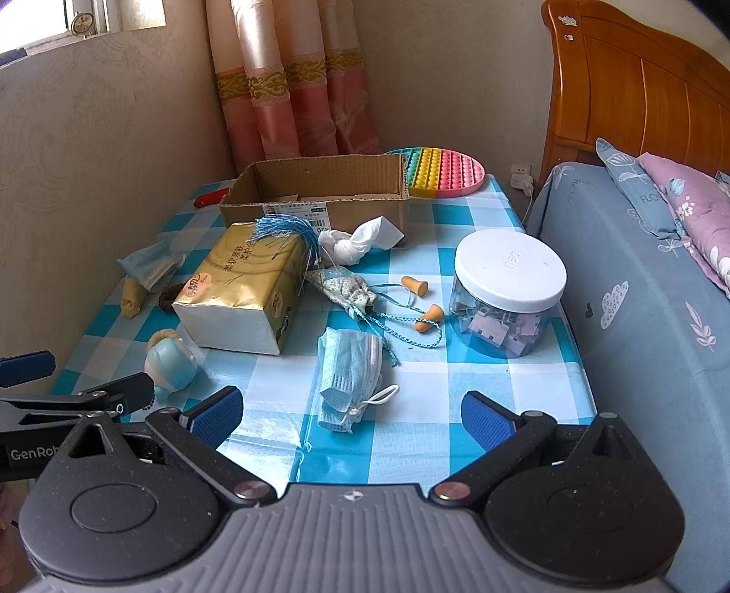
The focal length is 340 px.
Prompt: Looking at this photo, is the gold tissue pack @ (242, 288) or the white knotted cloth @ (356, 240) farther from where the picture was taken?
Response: white knotted cloth

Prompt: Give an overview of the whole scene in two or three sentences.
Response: A cluttered table with a checked cover stands in a bedroom, between a patterned wall and a bed with a wooden headboard. On it are an open cardboard box, a gold box, a clear jar with a white lid, a colorful toy and a folded face mask. Pink curtains hang behind the table, and a black gripper is in the foreground.

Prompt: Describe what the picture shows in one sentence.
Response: A black gripper with blue pads reaches toward a table with a blue and white checked cover, which holds boxes, a jar and other small items beside a bed.

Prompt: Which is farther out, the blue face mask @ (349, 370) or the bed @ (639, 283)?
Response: bed

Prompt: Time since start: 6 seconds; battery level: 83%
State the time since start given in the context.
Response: The time since start is 6 seconds.

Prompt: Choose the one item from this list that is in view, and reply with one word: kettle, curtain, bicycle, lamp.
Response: Curtain

